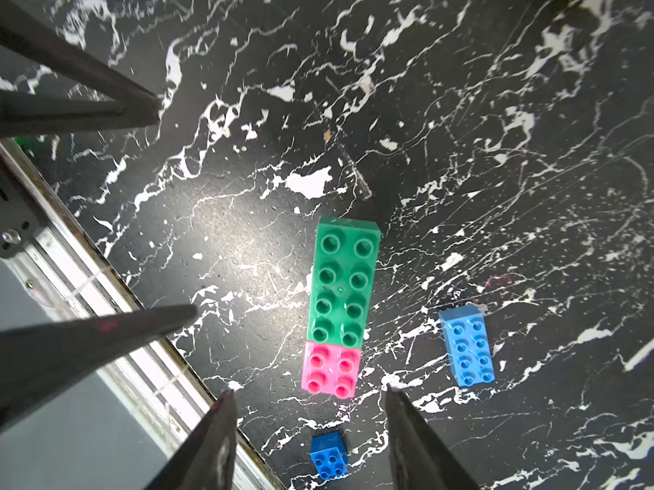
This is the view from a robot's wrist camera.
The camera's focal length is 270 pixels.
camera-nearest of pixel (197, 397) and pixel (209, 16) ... Pixel (209, 16).
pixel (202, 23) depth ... 23 cm.
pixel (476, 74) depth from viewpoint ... 22 cm.
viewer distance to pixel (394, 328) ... 27 cm.
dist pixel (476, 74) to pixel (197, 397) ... 40 cm.
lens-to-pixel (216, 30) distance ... 23 cm.
